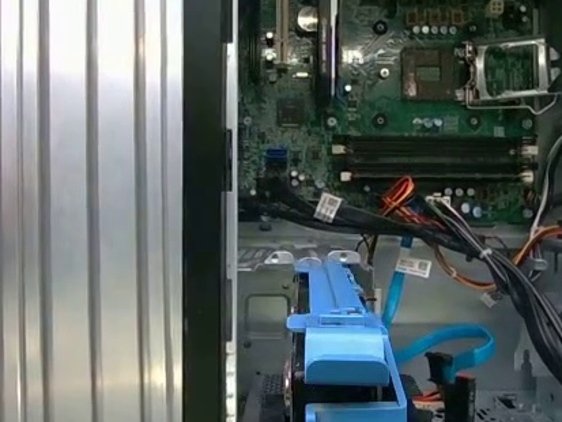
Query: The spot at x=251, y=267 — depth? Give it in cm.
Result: Estimated at 28.8 cm.
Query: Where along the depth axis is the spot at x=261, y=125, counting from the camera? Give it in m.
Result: 0.426 m or so.
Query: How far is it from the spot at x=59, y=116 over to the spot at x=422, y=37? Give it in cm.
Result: Estimated: 30.2 cm.
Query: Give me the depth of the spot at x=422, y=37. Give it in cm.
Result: 42.2 cm from the camera.
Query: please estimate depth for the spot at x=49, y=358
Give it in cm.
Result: Estimated at 45.5 cm.
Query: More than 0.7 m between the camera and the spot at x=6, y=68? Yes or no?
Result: No
